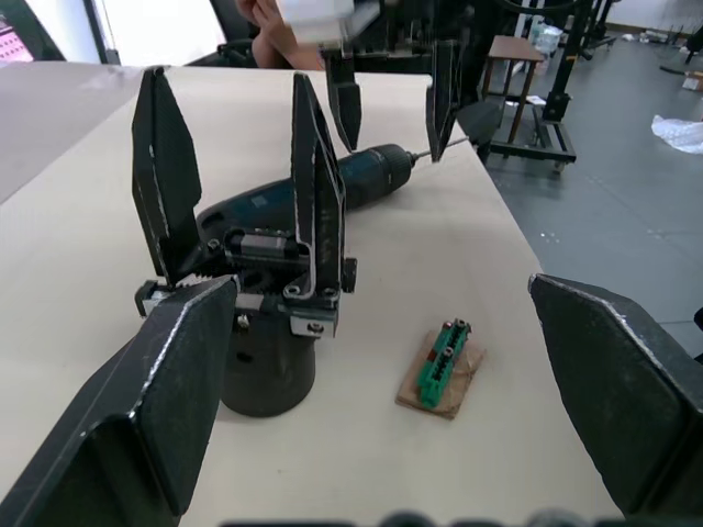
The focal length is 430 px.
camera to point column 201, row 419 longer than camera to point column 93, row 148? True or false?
False.
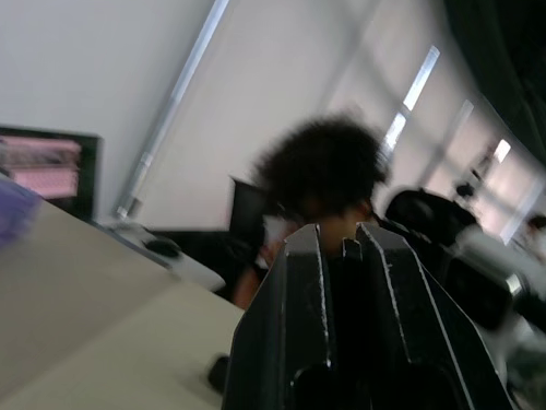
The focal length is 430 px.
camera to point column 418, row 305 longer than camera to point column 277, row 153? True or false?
False.
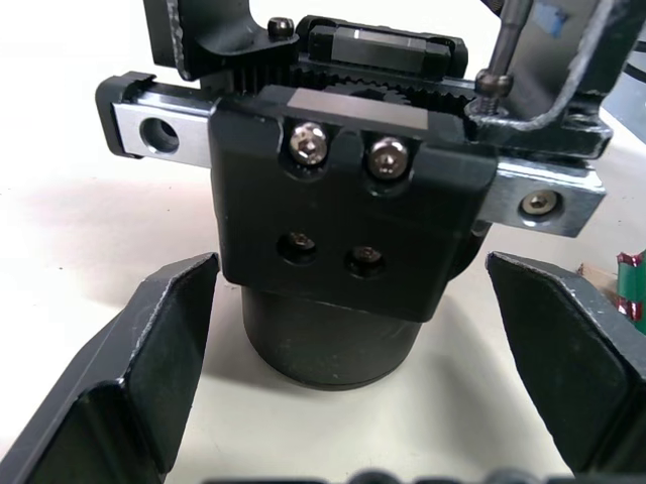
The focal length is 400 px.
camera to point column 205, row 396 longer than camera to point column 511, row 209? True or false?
True.
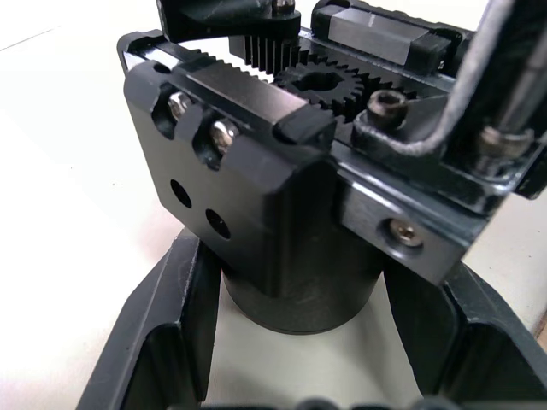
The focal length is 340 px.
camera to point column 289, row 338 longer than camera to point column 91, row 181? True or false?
False.
